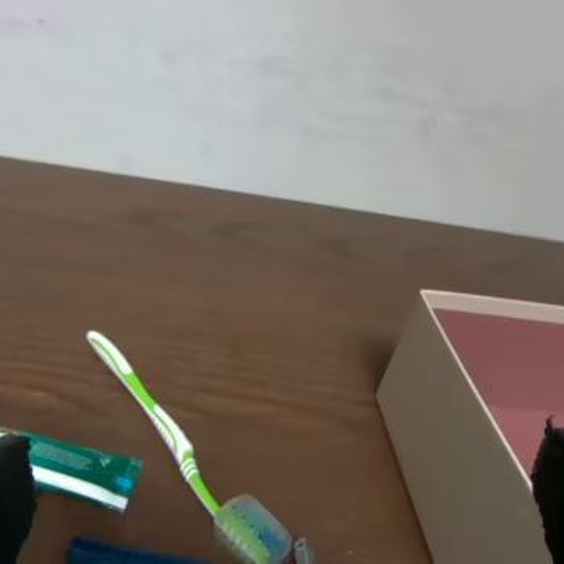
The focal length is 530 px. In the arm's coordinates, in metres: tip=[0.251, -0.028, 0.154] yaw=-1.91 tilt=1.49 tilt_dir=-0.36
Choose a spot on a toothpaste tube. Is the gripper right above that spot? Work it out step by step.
Toothpaste tube: at (78, 472)
Where the gripper would land: below the image
Gap right in the image ≈ -0.061 m
Gap up in the image ≈ 0.107 m
Image right, in the arm's axes = (cos(yaw), sin(yaw)) = (cos(-1.91), sin(-1.91)) = (-0.333, -0.943)
Image up, in the arm's axes = (-sin(yaw), cos(yaw)) = (0.943, -0.333)
Move = gap right × image right + gap up × image up = -0.061 × (-0.333, -0.943) + 0.107 × (0.943, -0.333) = (0.121, 0.022) m
New position = tip + move = (0.251, -0.028) + (0.121, 0.022) = (0.372, -0.006) m
Distance to move = √(0.121² + 0.022²) = 0.123 m
Lined up (within 0.02 m)? 0.123 ≥ 0.02, so no
